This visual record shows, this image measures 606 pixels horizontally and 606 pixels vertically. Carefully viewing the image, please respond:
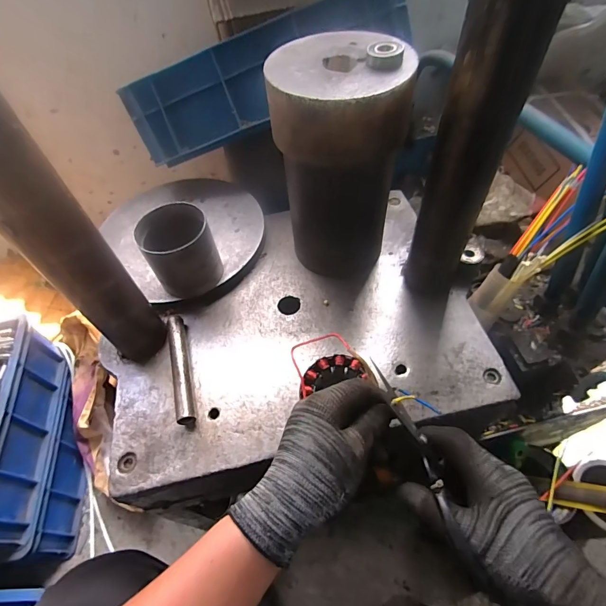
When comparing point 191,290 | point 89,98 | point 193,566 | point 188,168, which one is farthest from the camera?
point 188,168

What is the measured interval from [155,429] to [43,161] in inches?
11.26

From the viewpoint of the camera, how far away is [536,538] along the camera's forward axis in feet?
0.877

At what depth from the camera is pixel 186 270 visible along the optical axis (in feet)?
1.480

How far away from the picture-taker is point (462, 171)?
1.159 ft

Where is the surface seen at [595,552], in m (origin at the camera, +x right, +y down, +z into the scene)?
(0.535, 0.456, 0.671)

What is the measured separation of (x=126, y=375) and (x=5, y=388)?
1.154ft

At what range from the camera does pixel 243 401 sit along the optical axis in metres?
0.427

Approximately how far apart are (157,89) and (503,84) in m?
0.454

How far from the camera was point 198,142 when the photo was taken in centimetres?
57.1

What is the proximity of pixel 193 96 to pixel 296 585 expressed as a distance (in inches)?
32.77

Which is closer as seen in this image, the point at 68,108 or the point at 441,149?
the point at 441,149

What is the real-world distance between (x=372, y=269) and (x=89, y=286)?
350mm

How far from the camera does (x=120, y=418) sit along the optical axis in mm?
423

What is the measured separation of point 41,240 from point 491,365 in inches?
18.69

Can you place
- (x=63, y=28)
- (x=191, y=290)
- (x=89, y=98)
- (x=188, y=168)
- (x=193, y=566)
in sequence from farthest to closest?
(x=188, y=168) > (x=89, y=98) > (x=63, y=28) > (x=191, y=290) > (x=193, y=566)

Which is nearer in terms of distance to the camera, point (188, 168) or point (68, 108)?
point (68, 108)

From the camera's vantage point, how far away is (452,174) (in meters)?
0.357

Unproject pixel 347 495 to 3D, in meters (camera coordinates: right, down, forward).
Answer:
(0.034, 0.148, 0.281)

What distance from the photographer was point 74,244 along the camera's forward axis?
31.9 centimetres

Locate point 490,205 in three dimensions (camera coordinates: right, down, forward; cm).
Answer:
(32.2, -16.7, 63.0)

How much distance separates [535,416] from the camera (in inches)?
22.52

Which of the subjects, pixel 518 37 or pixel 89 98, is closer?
pixel 518 37
